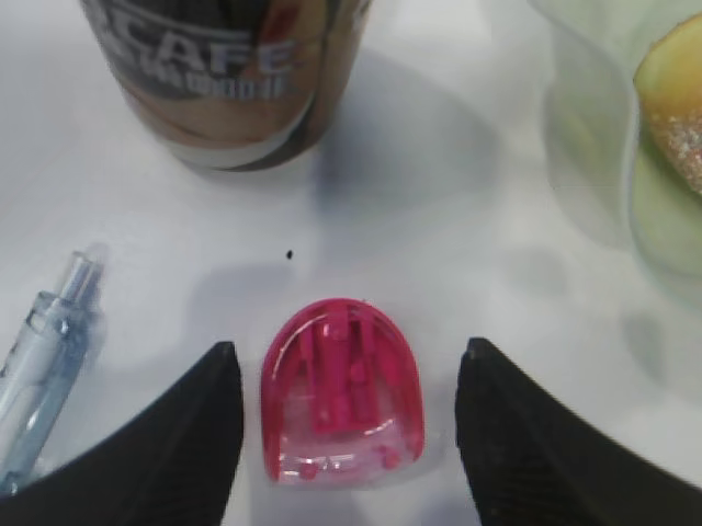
Query: need to line up on the pink sharpener located at (341, 392), how much each way
Report lengths in centimetres. Count right and up as positive.
Result: -0.1, -1.0
